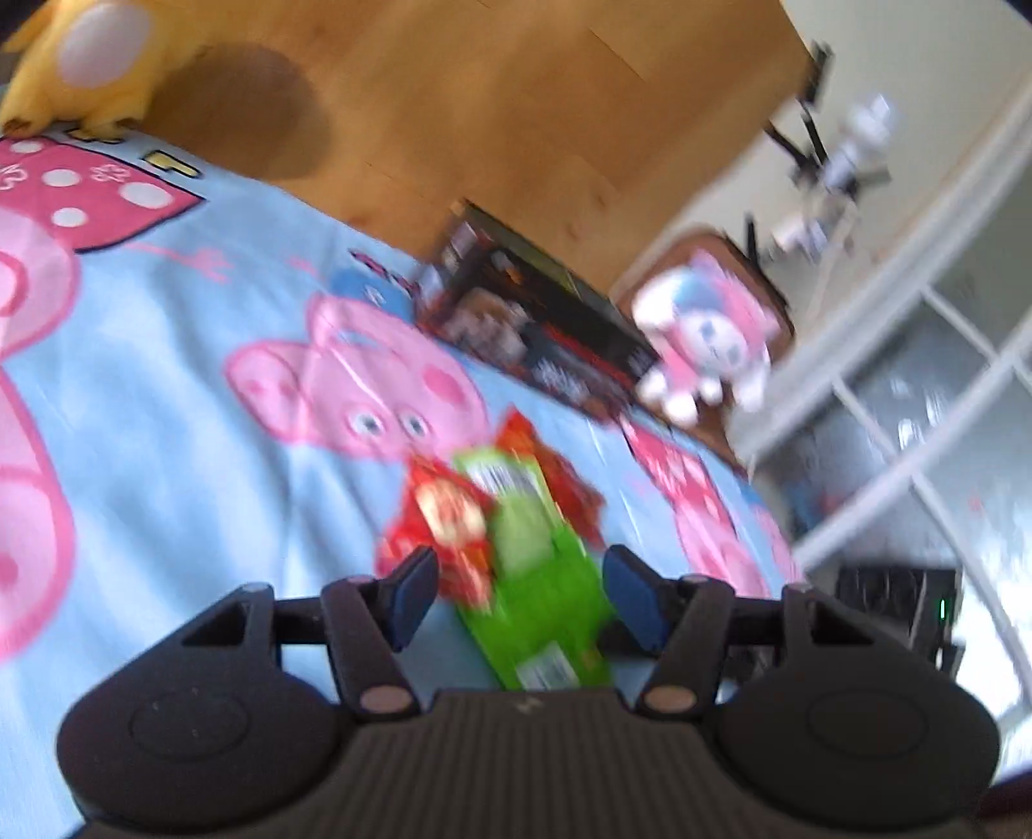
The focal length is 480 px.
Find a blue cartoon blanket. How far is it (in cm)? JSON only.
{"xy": [220, 380], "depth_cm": 16.5}
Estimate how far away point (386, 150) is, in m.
0.394
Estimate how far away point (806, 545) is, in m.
0.665
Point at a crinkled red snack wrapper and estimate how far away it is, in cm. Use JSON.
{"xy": [578, 499], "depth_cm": 28.8}
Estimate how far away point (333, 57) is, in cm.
31.2
